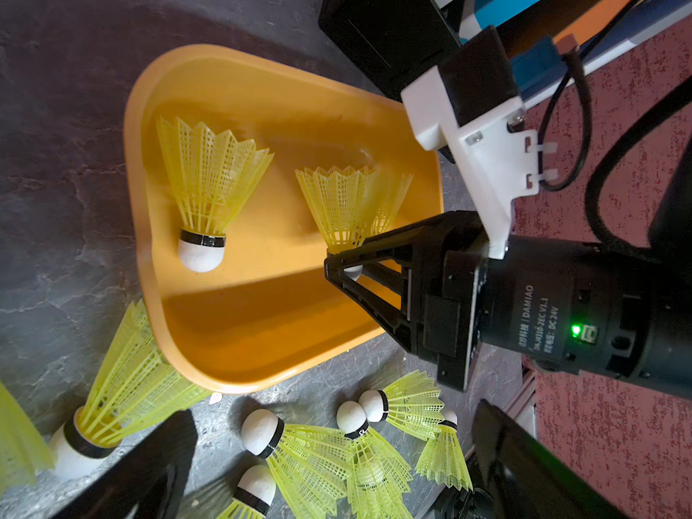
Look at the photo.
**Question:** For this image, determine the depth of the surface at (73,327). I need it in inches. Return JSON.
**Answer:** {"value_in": 5.9}

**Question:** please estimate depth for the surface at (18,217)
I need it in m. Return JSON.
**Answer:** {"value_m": 0.136}

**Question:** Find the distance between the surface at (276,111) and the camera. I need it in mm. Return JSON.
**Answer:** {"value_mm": 197}

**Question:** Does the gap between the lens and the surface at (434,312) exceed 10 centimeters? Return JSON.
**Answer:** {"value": true}

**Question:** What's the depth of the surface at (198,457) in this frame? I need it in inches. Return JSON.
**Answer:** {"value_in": 7.6}

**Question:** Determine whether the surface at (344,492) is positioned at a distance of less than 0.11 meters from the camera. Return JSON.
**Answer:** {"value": false}

